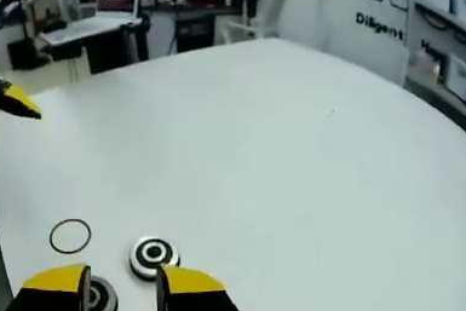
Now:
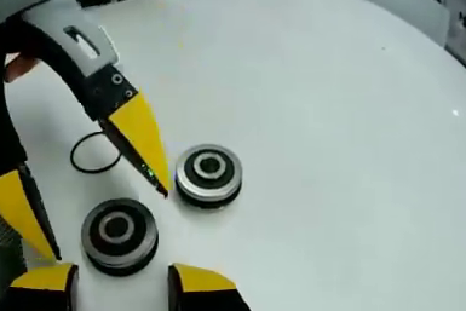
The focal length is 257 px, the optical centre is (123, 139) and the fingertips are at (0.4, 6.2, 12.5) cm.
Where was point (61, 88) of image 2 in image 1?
[39, 175]
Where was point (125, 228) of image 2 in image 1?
[93, 297]
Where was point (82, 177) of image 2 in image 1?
[60, 257]
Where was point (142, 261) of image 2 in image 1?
out of view
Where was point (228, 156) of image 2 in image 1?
[169, 244]
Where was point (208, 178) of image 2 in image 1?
[153, 261]
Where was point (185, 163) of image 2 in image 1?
[137, 250]
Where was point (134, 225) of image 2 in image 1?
[100, 295]
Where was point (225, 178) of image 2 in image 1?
[165, 260]
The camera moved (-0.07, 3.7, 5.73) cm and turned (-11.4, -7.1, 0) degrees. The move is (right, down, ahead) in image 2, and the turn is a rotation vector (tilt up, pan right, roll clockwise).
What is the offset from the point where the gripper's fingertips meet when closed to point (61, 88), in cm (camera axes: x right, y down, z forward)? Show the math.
Match in image 1: (39, 175)
Lens distortion: too large to triangulate
Estimated depth ≈ 28.7 cm
Right of the camera ≈ -7.2 cm
Down from the camera ≈ -5.9 cm
From the fingertips = (right, down, depth) - fingertips = (-7.2, -5.9, 28.7) - (0.4, 6.2, 12.5) = (-7.6, -12.1, 16.2) cm
Between the fingers? no
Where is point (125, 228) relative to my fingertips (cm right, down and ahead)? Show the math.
Match in image 1: (93, 297)
Lens distortion: too large to triangulate
Estimated depth ≈ 13.2 cm
Right of the camera ≈ 0.1 cm
Down from the camera ≈ 4.8 cm
From the fingertips = (right, down, depth) - fingertips = (0.1, 4.8, 13.2) - (0.4, 6.2, 12.5) = (-0.3, -1.4, 0.7) cm
Between the fingers? maybe
